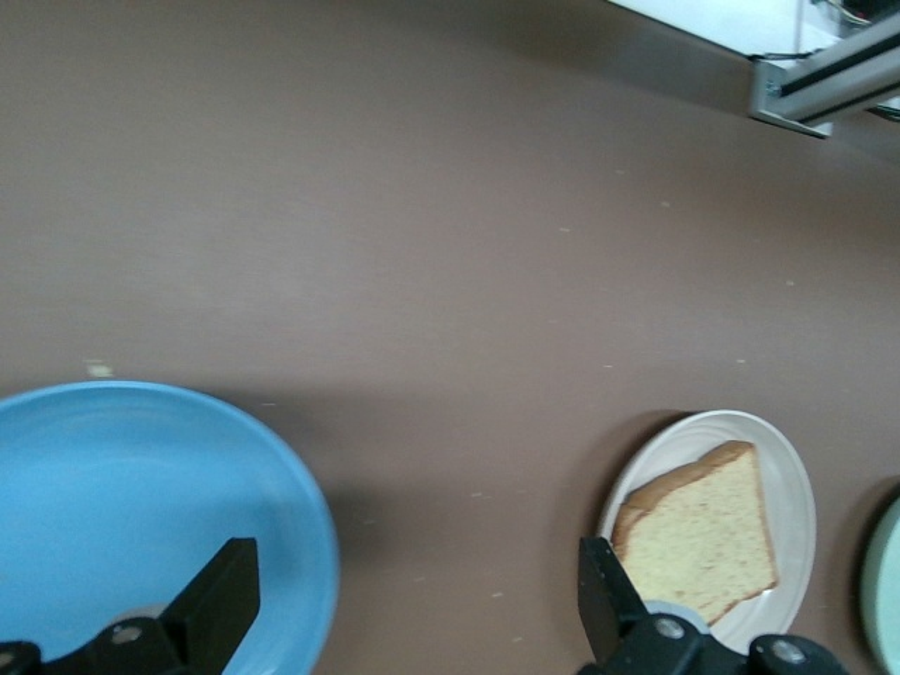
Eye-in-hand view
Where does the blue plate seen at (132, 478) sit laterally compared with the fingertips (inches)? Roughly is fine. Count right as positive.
-6
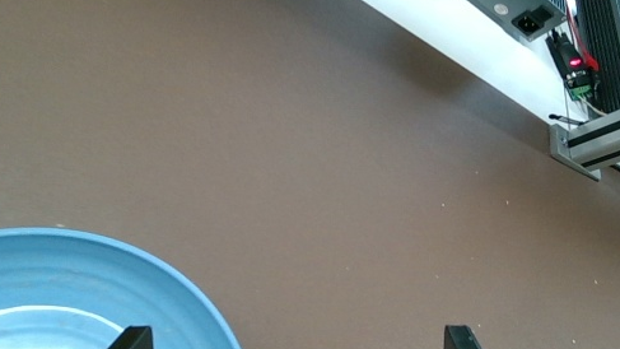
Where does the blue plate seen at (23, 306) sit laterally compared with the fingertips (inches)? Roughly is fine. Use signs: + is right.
-5
